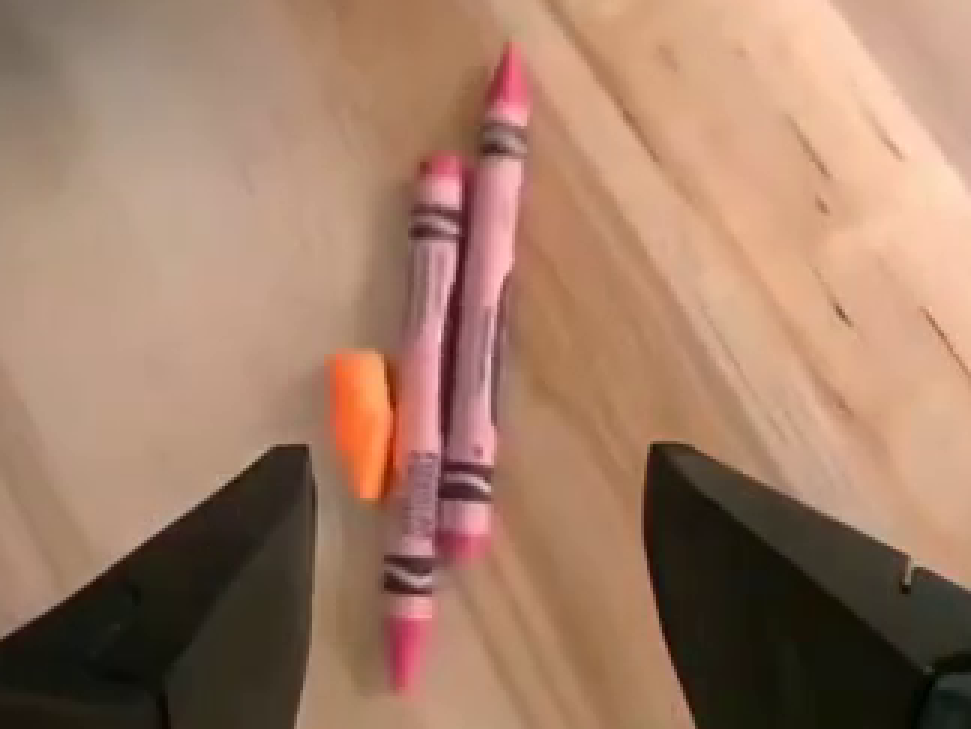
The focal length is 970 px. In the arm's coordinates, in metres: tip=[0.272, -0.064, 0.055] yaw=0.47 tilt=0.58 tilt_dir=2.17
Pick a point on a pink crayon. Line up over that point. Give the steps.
Pink crayon: at (466, 487)
Where the gripper would land: (493, 498)
Error right in the image ≈ -0.005 m
Error up in the image ≈ 0.001 m
Image right, in the arm's axes = (cos(yaw), sin(yaw)) = (cos(0.47), sin(0.47)) = (0.892, 0.453)
Image up, in the arm's axes = (-sin(yaw), cos(yaw)) = (-0.453, 0.892)
Move = error right · image right + error up · image up = -0.005 · (0.892, 0.453) + 0.001 · (-0.453, 0.892) = (-0.005, -0.001) m
Target = tip + move = (0.272, -0.064) + (-0.005, -0.001) = (0.267, -0.065) m
Distance to move = √((-0.005)² + (-0.001)²) = 0.005 m
Lined up before the move (within 0.02 m)? 0.005 < 0.02, so yes
